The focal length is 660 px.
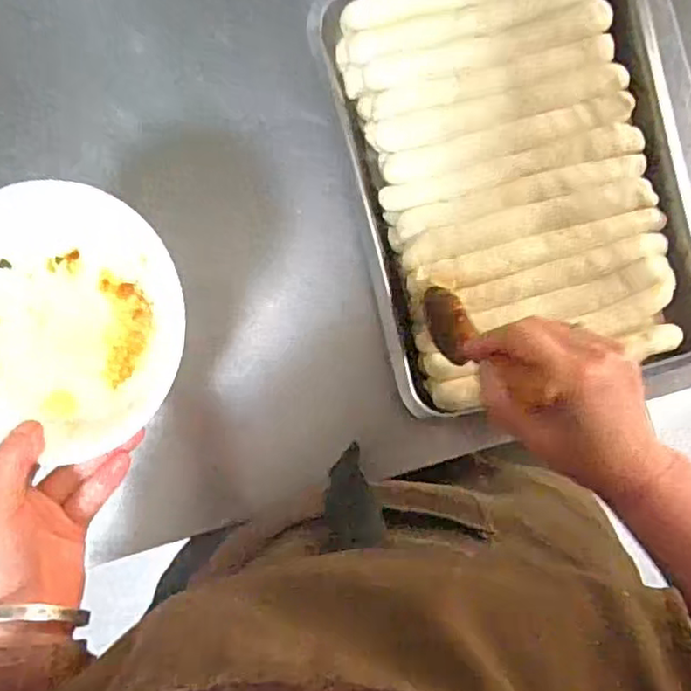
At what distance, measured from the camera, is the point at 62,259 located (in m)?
0.389

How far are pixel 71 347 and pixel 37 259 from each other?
5.1cm

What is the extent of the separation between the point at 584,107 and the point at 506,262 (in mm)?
132

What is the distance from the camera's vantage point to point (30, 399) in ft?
1.232

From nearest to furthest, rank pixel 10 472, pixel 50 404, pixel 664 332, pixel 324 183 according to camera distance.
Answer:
1. pixel 10 472
2. pixel 50 404
3. pixel 664 332
4. pixel 324 183

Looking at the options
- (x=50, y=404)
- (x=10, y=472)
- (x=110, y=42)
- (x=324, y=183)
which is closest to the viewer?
(x=10, y=472)

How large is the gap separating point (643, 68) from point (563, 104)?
0.070m

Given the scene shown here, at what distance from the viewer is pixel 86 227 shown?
0.383m

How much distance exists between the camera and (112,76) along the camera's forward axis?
2.612ft

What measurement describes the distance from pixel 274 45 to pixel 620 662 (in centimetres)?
69.7

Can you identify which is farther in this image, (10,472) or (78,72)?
(78,72)

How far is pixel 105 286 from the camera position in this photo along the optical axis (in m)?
0.387

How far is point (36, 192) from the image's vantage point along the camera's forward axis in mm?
375

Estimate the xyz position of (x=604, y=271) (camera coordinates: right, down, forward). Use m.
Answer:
(0.199, -0.057, 0.494)

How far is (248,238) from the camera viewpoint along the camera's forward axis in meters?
0.558

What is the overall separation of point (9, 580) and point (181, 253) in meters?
0.303

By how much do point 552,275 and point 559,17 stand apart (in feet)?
0.629

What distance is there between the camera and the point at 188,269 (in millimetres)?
555

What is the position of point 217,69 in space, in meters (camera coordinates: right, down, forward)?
(-0.138, -0.304, 0.767)

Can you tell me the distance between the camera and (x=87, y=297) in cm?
38.7

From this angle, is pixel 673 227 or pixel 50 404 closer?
pixel 50 404

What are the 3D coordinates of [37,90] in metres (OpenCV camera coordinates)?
(-0.346, -0.287, 0.800)

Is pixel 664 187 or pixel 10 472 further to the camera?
pixel 664 187
